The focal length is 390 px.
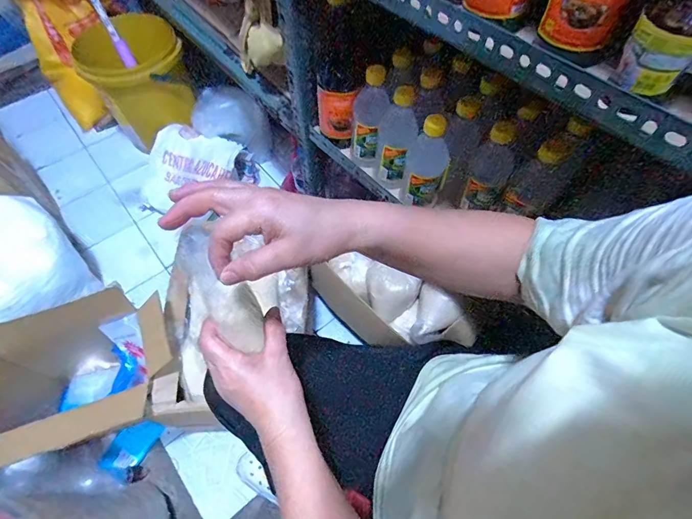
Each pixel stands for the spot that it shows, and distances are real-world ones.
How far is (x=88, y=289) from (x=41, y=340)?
16.8cm

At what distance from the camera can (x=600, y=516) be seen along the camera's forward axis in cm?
18.3

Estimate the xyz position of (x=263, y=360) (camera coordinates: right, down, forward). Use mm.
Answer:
(-77, 95, 364)

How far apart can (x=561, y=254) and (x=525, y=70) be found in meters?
0.170

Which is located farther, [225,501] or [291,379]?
[225,501]

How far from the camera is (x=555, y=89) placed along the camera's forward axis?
340 millimetres

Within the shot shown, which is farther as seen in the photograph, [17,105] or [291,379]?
[17,105]

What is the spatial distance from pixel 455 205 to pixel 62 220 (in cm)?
114.8

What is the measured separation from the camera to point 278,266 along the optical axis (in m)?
0.297

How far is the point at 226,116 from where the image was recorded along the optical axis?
108.8 centimetres

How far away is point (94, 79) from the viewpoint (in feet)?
3.445

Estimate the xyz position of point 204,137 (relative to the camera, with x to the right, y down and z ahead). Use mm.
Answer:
(-395, -342, 1089)

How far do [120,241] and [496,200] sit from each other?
38.87 inches

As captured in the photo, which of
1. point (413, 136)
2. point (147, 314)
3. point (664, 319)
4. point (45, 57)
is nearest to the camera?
point (664, 319)

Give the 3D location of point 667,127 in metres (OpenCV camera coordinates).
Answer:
(0.239, -0.098, 0.289)

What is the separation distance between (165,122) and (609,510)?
4.279 ft

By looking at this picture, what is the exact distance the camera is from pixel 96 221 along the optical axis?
1.145 metres

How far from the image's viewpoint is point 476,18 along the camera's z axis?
13.95 inches

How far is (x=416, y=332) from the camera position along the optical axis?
2.617 feet

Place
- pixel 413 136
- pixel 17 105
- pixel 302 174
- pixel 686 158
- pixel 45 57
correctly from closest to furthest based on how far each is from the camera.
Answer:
pixel 686 158 < pixel 413 136 < pixel 302 174 < pixel 45 57 < pixel 17 105

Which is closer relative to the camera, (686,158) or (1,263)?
(686,158)

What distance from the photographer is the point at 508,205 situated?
58.2 cm

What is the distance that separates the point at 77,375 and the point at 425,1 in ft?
3.206
